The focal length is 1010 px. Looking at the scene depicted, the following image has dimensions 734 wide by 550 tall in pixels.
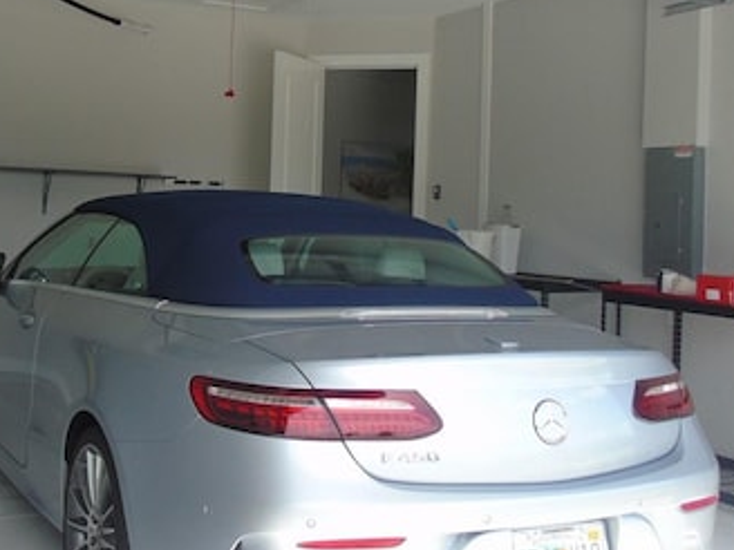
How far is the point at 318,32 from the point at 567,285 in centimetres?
326

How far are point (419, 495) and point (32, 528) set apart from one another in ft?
6.44

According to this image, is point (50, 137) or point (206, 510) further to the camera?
point (50, 137)

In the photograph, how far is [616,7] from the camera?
5.67 meters

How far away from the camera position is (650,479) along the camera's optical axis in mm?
2432

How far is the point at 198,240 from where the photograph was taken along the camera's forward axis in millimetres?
2831

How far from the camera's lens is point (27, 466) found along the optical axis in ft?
10.6

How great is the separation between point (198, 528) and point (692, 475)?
1174 mm

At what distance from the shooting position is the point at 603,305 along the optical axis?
5602mm

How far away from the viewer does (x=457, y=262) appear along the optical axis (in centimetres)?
320

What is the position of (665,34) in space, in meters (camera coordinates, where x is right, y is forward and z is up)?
(1.53, 5.31, 1.24)

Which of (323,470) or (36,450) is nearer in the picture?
(323,470)

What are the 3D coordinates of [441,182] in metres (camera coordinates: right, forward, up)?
(0.51, 7.06, 0.65)

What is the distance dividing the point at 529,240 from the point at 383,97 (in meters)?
3.30

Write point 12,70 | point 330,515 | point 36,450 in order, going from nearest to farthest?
point 330,515
point 36,450
point 12,70

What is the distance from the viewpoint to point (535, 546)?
7.36ft

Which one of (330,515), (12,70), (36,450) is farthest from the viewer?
(12,70)

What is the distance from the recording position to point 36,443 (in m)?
3.14

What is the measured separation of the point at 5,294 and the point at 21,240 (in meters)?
3.07

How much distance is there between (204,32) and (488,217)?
96.5 inches

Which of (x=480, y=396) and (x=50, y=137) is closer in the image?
(x=480, y=396)

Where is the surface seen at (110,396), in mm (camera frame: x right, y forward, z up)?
(-659, 2585, -313)

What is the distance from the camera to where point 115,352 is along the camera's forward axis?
8.65 feet
